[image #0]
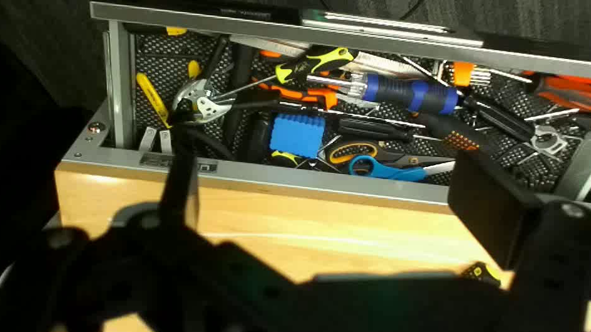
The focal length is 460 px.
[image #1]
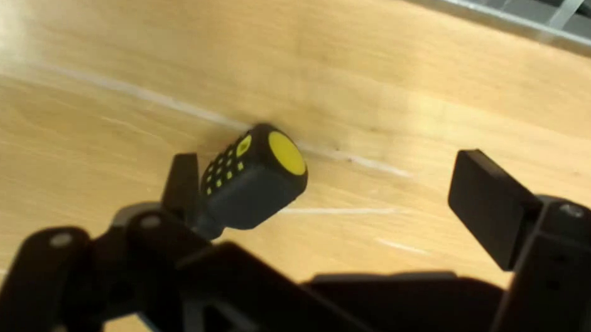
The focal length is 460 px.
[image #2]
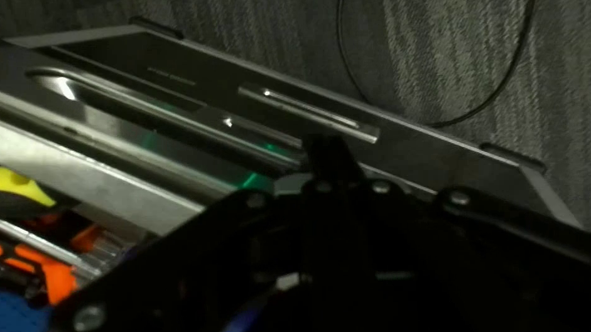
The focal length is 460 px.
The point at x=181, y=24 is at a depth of one hundred four centimetres.
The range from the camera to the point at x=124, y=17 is one hundred seven centimetres.
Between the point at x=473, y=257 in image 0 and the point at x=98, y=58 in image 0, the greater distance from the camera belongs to the point at x=98, y=58 in image 0.
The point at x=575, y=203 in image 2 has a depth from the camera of ninety-seven centimetres.
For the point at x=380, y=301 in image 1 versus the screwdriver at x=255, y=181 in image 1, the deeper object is the screwdriver at x=255, y=181 in image 1.
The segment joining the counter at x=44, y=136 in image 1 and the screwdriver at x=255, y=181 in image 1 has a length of ten centimetres.
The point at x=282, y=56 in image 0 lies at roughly fifty-nine centimetres from the camera.
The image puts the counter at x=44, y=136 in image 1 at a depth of twenty centimetres.
